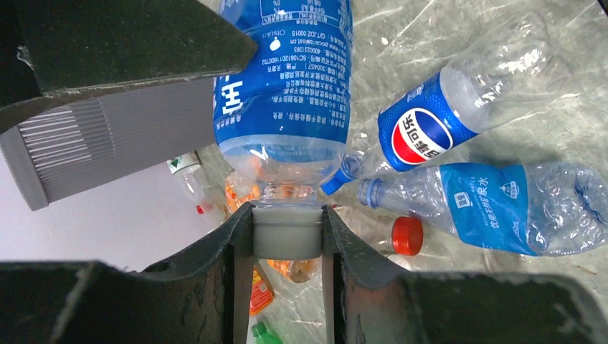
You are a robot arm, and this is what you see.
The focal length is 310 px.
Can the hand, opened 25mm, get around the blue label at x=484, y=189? Nope.
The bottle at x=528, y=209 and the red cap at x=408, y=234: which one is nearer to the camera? The bottle, by the look of it.
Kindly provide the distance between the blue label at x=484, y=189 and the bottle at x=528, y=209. Estimated: 31mm.
